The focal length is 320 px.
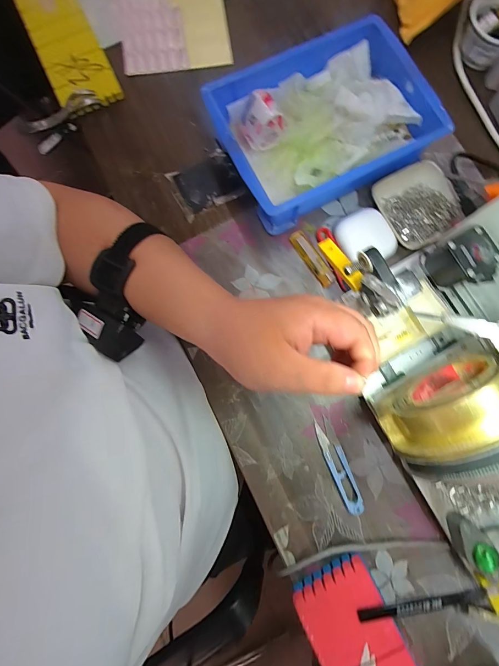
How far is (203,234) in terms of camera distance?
1.359 feet

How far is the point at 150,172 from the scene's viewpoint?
1.397ft

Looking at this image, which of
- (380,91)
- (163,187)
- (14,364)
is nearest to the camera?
(14,364)

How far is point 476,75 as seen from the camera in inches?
15.80

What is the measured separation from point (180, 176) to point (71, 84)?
21.1 cm

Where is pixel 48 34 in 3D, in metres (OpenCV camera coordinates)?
(-0.302, -0.451, 0.464)

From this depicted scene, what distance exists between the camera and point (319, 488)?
0.38m

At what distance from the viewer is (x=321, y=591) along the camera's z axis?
350 millimetres

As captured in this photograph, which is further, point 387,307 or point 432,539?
point 432,539

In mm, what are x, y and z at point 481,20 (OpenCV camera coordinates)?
(308, -415, 362)

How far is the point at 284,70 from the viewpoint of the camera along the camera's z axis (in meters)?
0.36

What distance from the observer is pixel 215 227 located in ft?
1.36

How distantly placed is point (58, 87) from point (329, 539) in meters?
0.67

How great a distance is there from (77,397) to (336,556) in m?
0.31

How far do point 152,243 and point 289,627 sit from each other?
1.19m

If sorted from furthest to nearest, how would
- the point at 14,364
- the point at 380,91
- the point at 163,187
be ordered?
the point at 163,187 > the point at 380,91 > the point at 14,364

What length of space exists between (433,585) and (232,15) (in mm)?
861

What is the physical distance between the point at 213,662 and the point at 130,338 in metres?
1.14

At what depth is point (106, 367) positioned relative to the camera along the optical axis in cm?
29.1

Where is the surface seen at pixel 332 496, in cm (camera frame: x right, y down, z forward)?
(9.5, 18.1, 37.6)

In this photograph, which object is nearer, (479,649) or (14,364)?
(14,364)

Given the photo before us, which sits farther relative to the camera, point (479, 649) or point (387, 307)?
point (479, 649)

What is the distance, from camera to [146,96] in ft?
1.53
